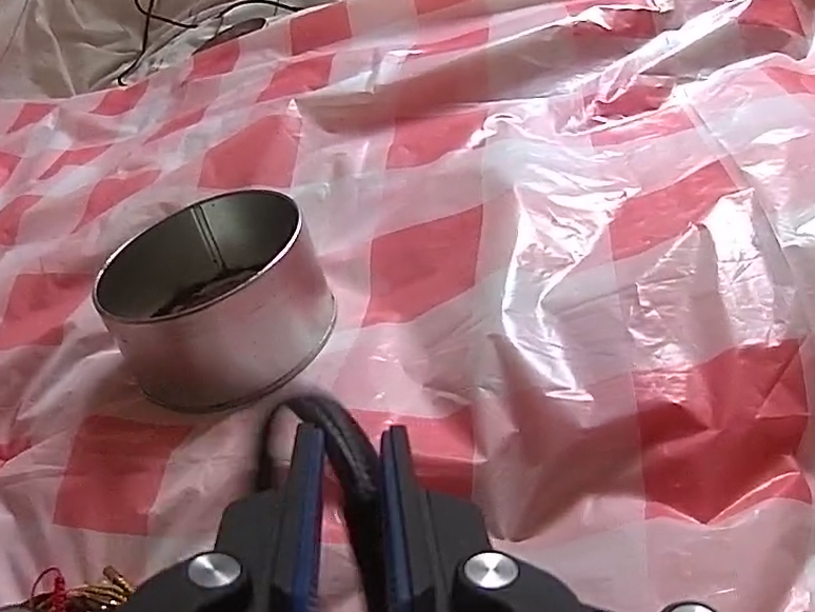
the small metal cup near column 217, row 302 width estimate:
8.9 centimetres.
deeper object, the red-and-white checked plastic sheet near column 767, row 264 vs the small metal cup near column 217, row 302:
The small metal cup.
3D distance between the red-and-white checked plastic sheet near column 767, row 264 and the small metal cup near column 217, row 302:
19.6 centimetres.
